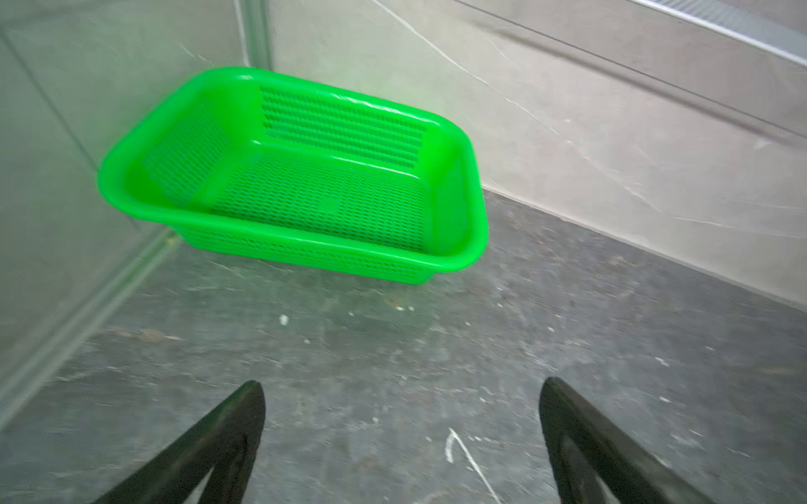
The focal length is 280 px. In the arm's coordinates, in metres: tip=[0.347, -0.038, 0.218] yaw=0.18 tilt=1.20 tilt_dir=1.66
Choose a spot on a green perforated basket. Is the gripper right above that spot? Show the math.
Green perforated basket: pixel (306, 183)
Where the gripper would land: (349, 467)
Gap right in the image ~ -0.099 m
Gap up in the image ~ 0.309 m
Image right, in the arm's axes = (cos(yaw), sin(yaw)) = (cos(0.18), sin(0.18)) = (0.984, 0.179)
Image up, in the arm's axes = (-sin(yaw), cos(yaw)) = (-0.179, 0.984)
Move = gap right * image right + gap up * image up = -0.099 * (0.984, 0.179) + 0.309 * (-0.179, 0.984) = (-0.153, 0.286) m
Goal = tip + move = (0.347, -0.038) + (-0.153, 0.286) = (0.194, 0.248) m
Distance to move = sqrt((-0.153)**2 + 0.286**2) = 0.324 m
Lined up (within 0.02 m)? 0.324 >= 0.02, so no
